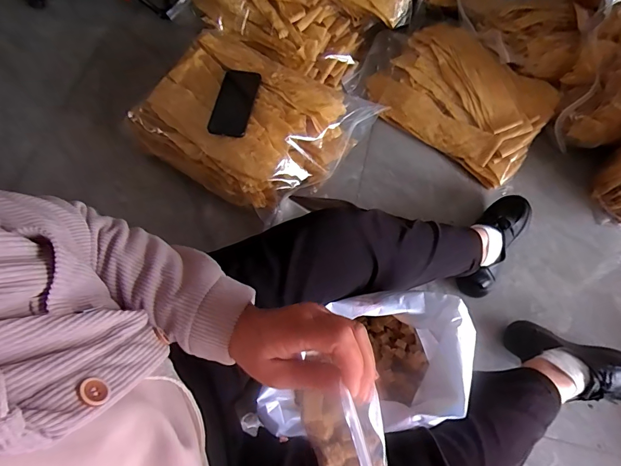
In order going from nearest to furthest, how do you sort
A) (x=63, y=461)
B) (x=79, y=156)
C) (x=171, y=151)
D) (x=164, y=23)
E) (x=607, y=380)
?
(x=63, y=461) → (x=607, y=380) → (x=171, y=151) → (x=79, y=156) → (x=164, y=23)

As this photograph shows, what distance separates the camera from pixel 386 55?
0.99 metres

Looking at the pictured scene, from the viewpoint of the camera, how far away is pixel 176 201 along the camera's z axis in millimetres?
899

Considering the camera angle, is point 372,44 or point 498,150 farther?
point 372,44

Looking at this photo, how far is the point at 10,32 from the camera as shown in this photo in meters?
1.16

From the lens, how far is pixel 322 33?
0.96 m

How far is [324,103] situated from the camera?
0.80m

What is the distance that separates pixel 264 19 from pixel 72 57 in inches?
24.79

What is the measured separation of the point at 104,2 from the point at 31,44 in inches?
9.91

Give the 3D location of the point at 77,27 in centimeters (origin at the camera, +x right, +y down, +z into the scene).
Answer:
(-68.9, -60.6, 112.4)

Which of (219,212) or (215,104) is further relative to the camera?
(219,212)

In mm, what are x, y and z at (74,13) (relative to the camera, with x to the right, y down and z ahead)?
(-756, -702, 1220)

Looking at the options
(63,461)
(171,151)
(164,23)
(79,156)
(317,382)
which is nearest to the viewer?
(63,461)

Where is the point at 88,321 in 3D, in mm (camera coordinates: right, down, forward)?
(-146, 58, 250)

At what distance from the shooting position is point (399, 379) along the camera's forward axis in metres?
0.66

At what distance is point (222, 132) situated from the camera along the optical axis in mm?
764

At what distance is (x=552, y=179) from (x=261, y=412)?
0.91 metres

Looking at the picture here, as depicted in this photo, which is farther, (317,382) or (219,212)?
(219,212)

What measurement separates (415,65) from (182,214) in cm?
67.4

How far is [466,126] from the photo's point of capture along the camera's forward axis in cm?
91.6

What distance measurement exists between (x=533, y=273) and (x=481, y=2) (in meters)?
0.78

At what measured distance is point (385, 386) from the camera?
0.66 metres

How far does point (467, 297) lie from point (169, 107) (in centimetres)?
76.3
